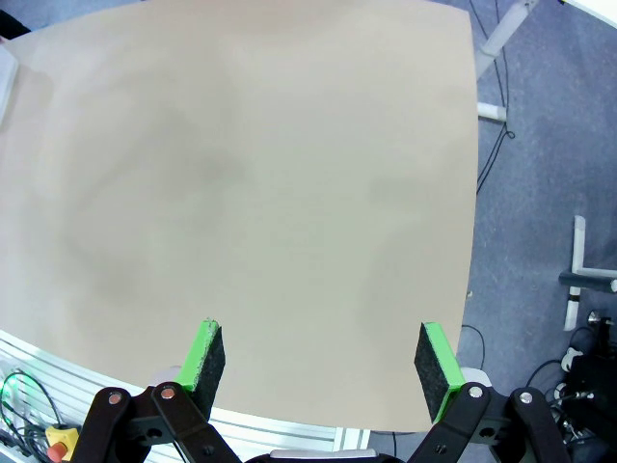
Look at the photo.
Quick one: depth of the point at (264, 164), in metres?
0.420 metres, roughly.
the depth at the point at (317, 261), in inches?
16.2 inches.
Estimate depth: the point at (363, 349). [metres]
Estimated at 0.406 metres.
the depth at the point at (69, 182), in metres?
The camera is 0.443 metres from the point at (69, 182).
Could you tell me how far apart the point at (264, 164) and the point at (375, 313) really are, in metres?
It's about 0.223 metres.
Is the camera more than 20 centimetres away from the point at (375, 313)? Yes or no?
yes
